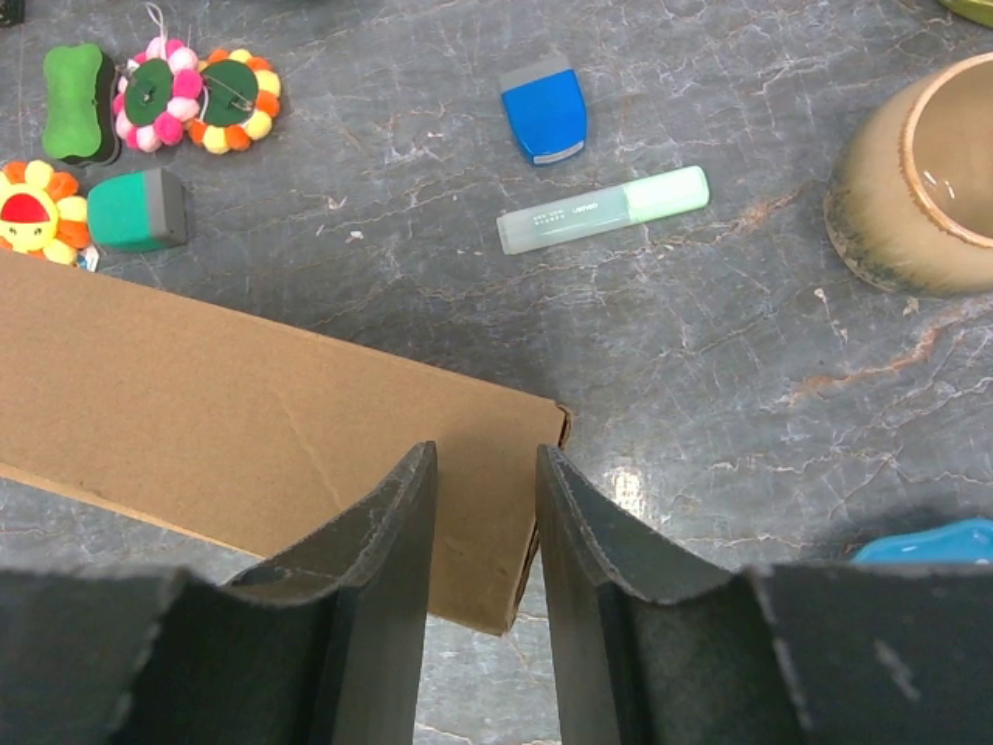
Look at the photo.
Input: To push the tan mug away from the gripper, which side of it should your hand go on, left or right, as seen from the camera?
Output: left
Input: A vertical line starts at the photo's centre and slides sideways. To cross the tan mug before reaching a side edge, which way should it slide, right or left?
Output: right
